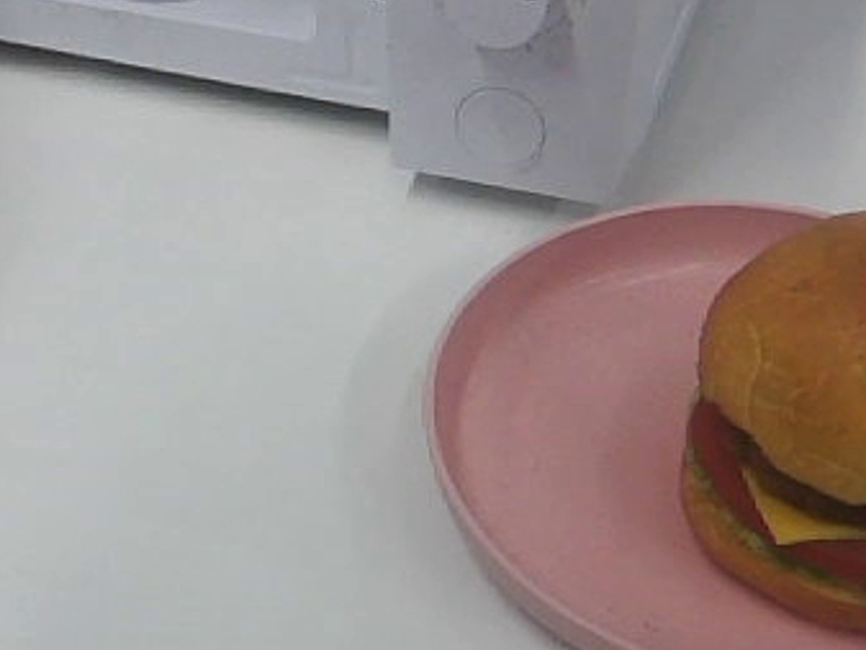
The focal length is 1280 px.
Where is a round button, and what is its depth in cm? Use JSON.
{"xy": [497, 124], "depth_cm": 49.7}
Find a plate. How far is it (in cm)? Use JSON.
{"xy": [558, 391], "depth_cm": 45.7}
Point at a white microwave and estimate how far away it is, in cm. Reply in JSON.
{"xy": [515, 21], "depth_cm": 44.0}
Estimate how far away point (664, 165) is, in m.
0.55
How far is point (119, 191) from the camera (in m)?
0.56
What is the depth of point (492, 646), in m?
0.40
